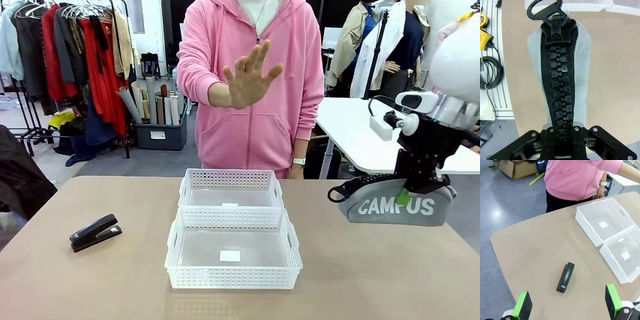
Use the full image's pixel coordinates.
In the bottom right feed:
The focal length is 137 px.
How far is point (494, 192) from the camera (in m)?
1.89
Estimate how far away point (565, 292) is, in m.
0.53
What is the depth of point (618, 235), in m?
0.64
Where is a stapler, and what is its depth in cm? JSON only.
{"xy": [565, 277], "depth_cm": 51.1}
